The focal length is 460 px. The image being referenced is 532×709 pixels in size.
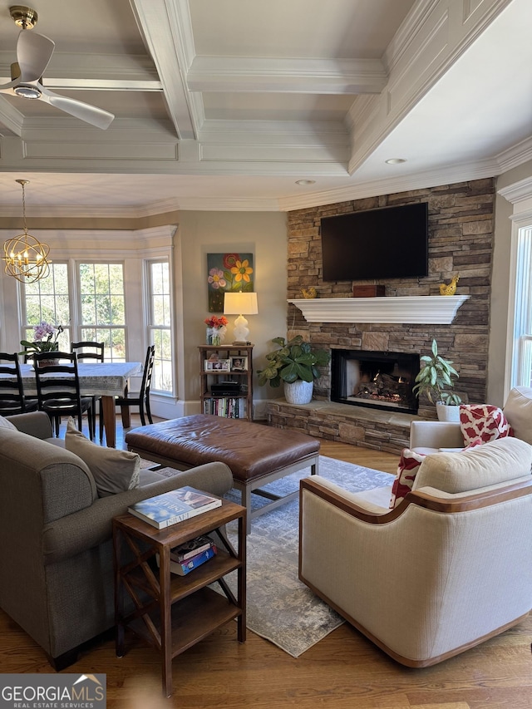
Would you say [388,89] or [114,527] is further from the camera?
[388,89]

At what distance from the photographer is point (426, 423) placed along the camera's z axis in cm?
320

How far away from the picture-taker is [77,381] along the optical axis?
407 centimetres

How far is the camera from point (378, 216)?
4656 mm

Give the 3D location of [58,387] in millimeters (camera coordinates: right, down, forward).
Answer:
(-1936, 310, 4305)

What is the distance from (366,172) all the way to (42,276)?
4.02 metres

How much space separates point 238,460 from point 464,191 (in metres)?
3.14

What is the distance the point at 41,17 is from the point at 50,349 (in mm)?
2681

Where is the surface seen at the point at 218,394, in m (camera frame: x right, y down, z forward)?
(-0.55, 0.45, 5.26)

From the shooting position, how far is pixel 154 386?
6203 mm

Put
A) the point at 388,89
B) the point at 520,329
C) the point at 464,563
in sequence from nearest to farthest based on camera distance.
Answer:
the point at 464,563 < the point at 388,89 < the point at 520,329

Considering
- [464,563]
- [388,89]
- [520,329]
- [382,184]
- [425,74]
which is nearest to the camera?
[464,563]

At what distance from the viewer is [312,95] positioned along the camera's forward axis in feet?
11.9

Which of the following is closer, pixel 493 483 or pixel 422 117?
pixel 493 483

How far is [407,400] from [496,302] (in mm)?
1387

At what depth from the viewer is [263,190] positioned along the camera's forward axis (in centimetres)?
498

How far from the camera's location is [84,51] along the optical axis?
3.03m

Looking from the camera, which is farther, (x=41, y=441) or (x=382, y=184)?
(x=382, y=184)

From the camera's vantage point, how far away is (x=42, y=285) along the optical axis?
609 cm

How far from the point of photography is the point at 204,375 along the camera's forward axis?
5301mm

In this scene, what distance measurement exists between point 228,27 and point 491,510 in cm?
287

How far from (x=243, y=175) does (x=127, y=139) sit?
1080mm

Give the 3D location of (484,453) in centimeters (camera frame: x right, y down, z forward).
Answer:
(85, 38, 179)
